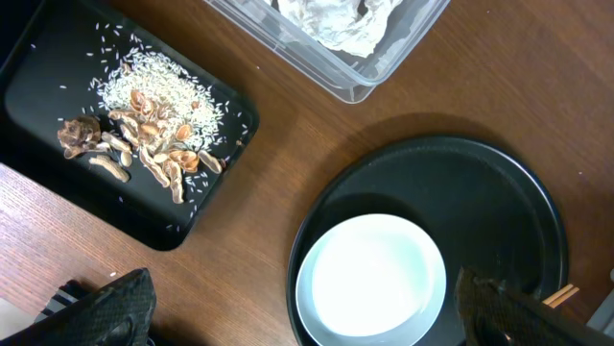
Fingertips: closer than 60 cm to the black tray at pixel x=45, y=65? (Y/N)
Answer:
Y.
